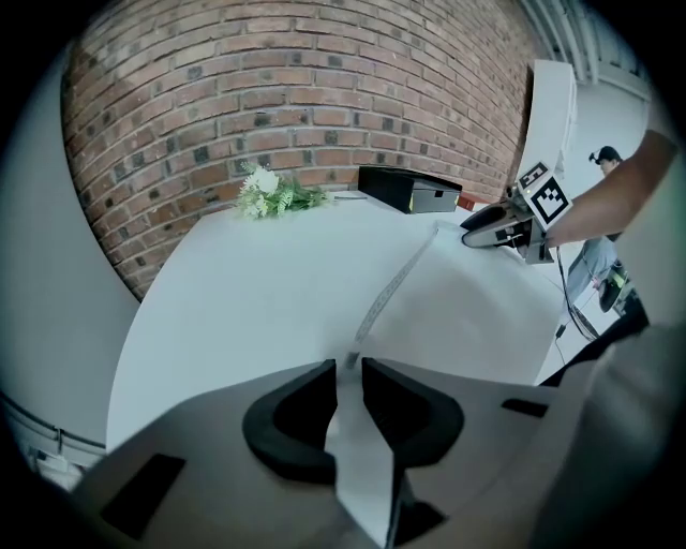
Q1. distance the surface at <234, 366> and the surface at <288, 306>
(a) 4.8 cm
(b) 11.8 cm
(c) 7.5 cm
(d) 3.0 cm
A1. (c)

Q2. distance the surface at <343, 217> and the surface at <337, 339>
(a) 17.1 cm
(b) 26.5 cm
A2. (b)

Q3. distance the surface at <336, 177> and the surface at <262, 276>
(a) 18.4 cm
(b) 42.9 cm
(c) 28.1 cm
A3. (b)

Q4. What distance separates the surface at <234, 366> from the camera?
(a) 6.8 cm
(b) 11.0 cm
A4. (b)

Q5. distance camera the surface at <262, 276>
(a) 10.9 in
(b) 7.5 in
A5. (b)

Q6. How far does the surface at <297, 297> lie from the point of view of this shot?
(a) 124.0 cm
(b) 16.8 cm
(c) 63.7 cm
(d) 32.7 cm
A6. (b)

